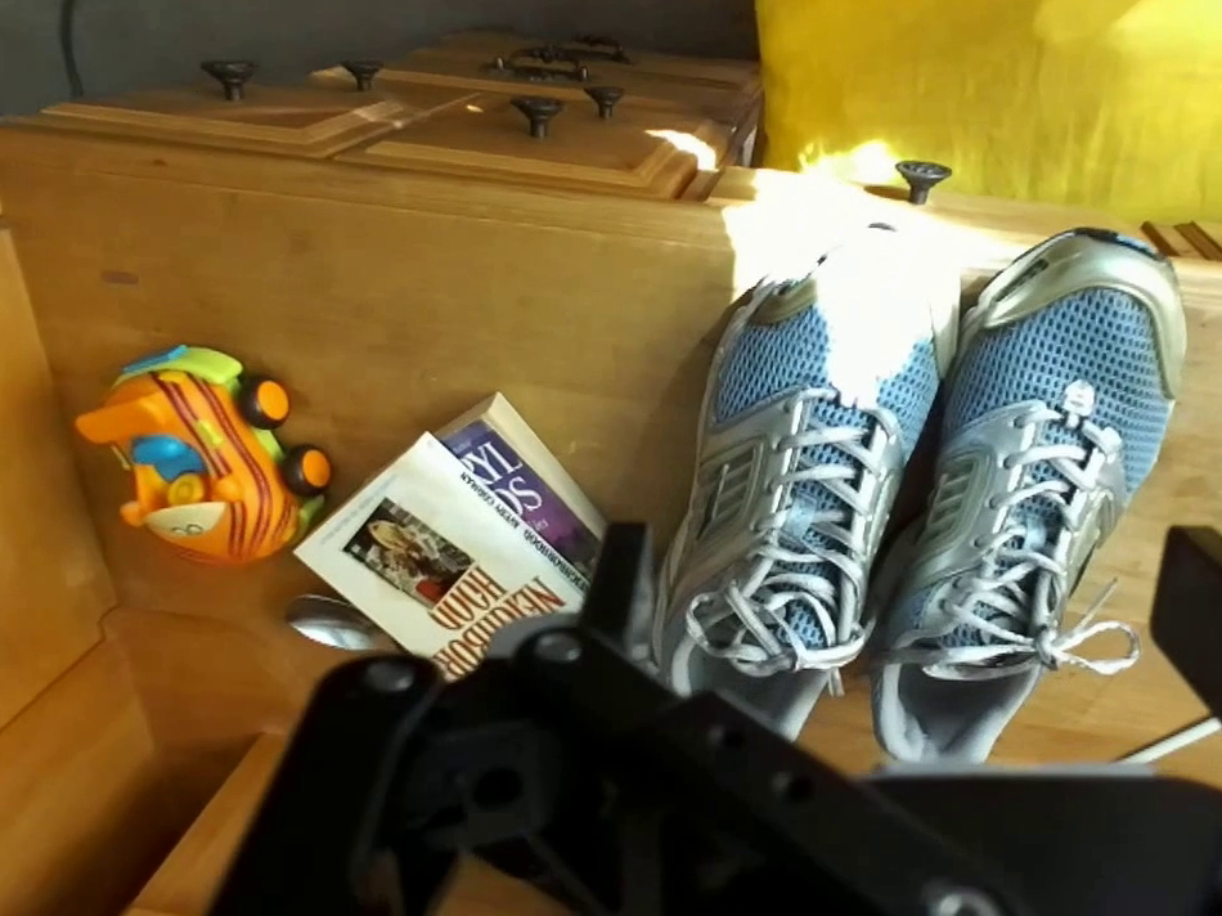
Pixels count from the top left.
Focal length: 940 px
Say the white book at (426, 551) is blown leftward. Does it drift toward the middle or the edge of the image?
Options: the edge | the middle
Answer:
the edge
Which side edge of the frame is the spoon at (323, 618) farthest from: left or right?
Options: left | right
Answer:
right
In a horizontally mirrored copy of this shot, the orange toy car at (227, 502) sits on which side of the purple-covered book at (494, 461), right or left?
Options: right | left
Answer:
right
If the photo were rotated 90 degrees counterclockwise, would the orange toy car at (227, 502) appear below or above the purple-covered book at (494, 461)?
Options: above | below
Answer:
below
